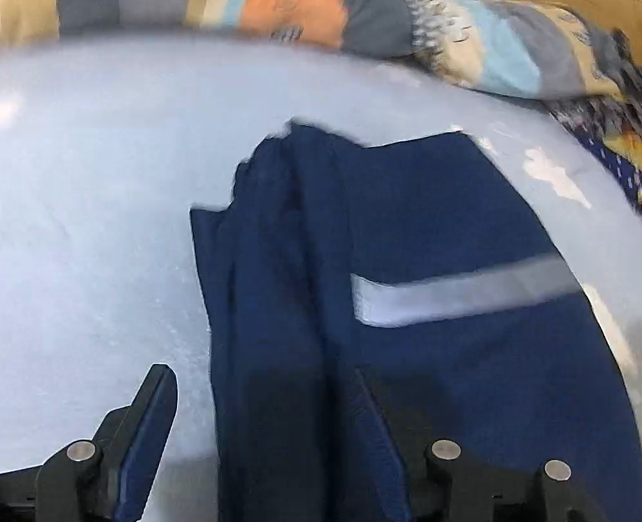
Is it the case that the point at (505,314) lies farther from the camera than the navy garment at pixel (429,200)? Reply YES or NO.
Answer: NO
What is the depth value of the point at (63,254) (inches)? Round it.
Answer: Approximately 9 in
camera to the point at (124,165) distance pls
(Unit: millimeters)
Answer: Approximately 305 mm
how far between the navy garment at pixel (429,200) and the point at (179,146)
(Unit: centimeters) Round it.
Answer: Approximately 22 cm
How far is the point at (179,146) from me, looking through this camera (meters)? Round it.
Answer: Approximately 0.34 m
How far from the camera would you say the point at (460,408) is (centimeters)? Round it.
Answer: Approximately 18 cm
